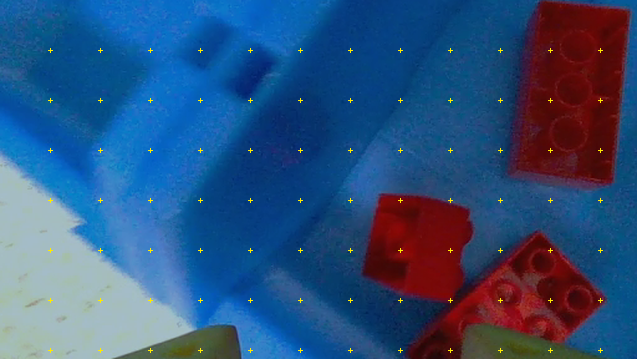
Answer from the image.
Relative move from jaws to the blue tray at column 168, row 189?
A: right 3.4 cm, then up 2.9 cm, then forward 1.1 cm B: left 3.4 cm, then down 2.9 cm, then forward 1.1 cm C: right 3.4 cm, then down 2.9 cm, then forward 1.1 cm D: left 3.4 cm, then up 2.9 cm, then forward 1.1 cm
D: left 3.4 cm, then up 2.9 cm, then forward 1.1 cm
